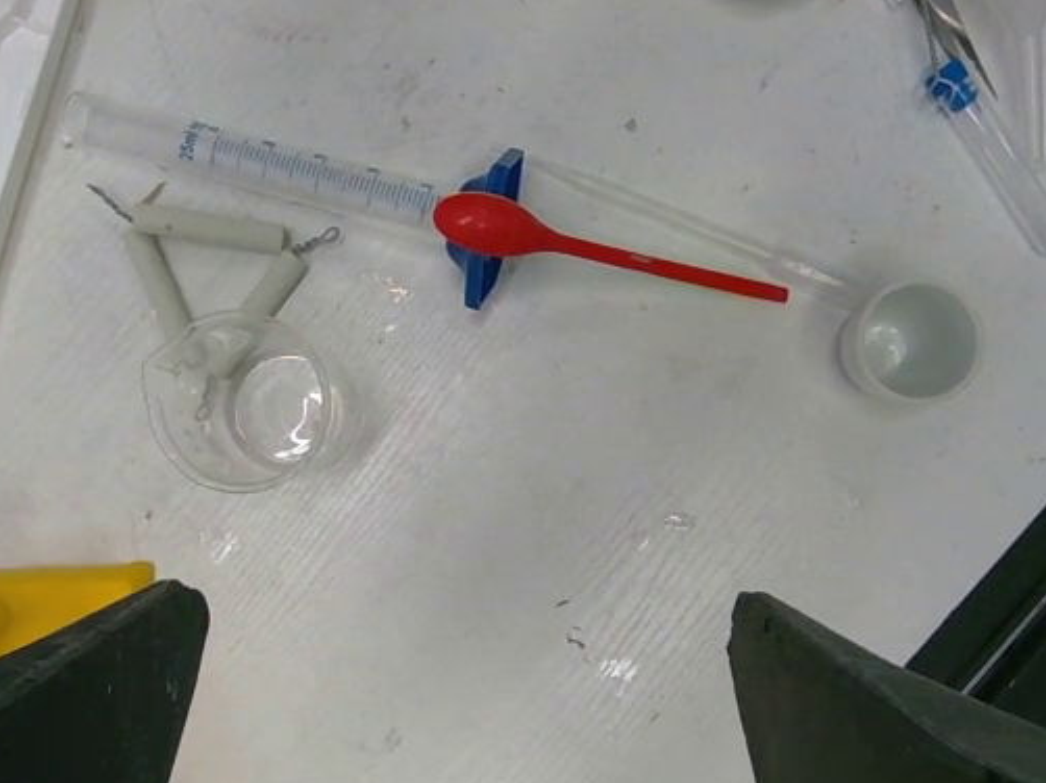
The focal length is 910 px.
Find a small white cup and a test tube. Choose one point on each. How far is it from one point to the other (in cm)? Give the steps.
Small white cup: pixel (911, 342), depth ≈ 34.7 cm
Test tube: pixel (1015, 186), depth ≈ 34.7 cm
Difference across the image ≈ 7.4 cm
Depth difference = 34.7 - 34.7 = 0.0 cm
Total distance = sqrt(difference across the image^2 + depth difference^2) = sqrt(7.4^2 + 0.0^2) = 7.4 cm
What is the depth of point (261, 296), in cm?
34.4
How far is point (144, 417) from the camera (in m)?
0.352
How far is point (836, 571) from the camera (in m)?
0.359
